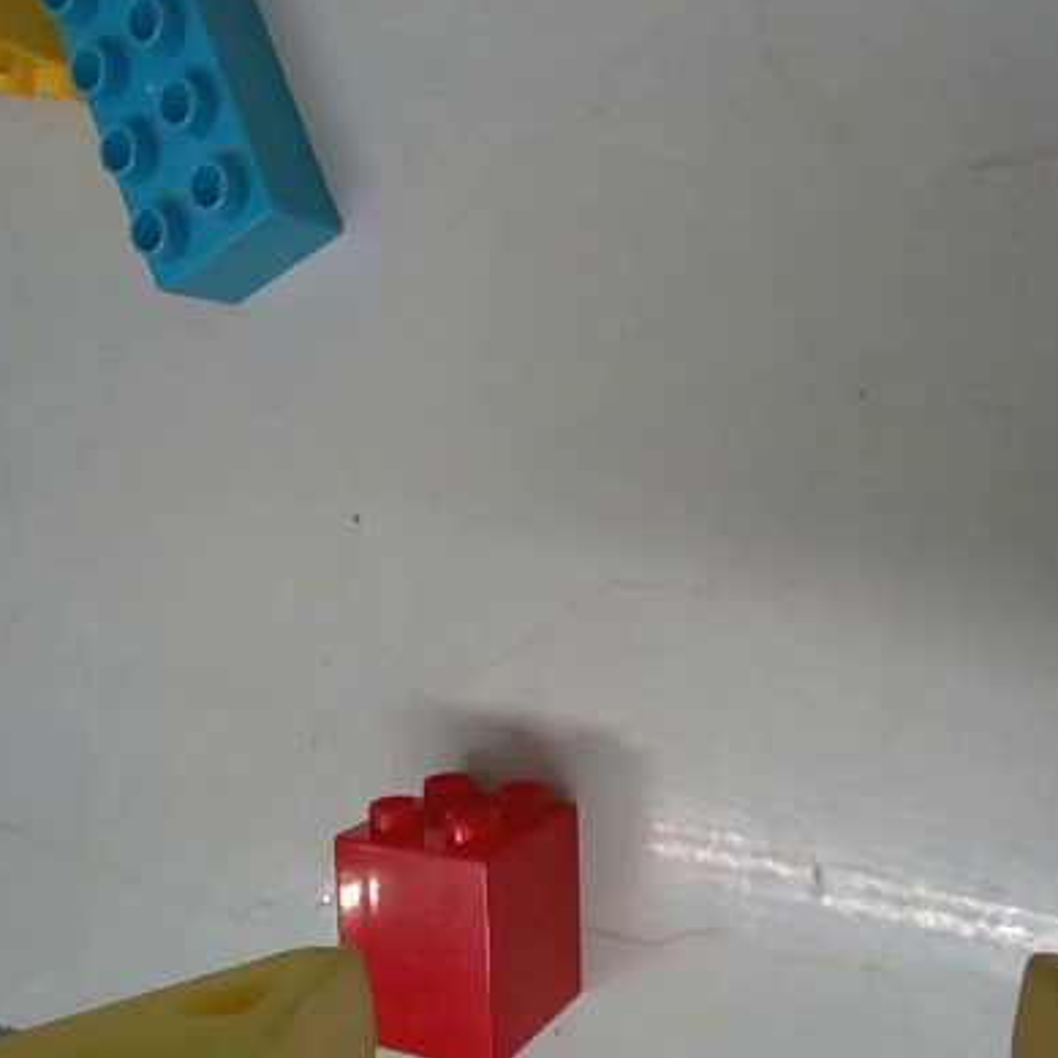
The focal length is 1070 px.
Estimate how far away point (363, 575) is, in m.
0.213
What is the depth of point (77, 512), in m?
0.242
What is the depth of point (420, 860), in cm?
17.8
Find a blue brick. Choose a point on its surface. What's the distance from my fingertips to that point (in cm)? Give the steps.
Where the fingertips would meet: at (695, 1005), depth: about 9.4 cm
Blue brick: at (175, 66), depth: about 19.1 cm
Ahead = object depth - fingertip depth = 19.1 - 9.4 = 9.7 cm
Right of the fingertips: about -9.3 cm
Down from the fingertips: about -13.4 cm
Total distance = sqrt(ahead^2 + right^2 + down^2) = sqrt(9.7^2 + (-9.3)^2 + (-13.4)^2) = 19.0 cm
